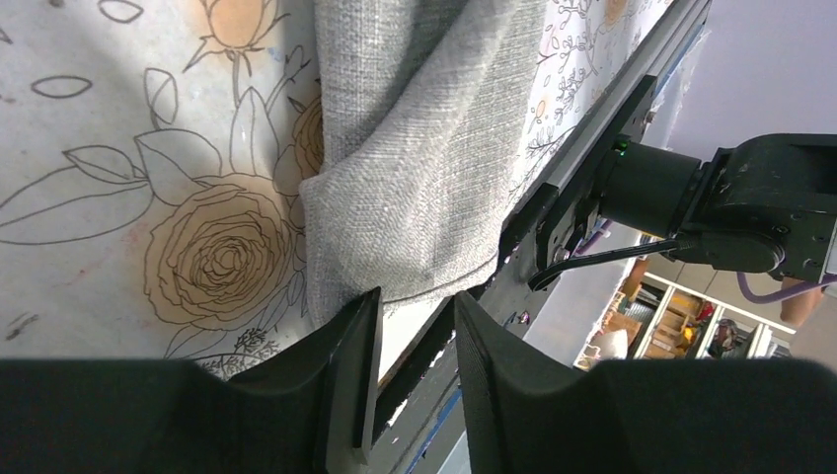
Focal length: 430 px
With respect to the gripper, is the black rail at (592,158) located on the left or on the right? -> It's right for the black rail at (592,158).
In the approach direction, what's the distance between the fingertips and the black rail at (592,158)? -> Estimated 16 centimetres.
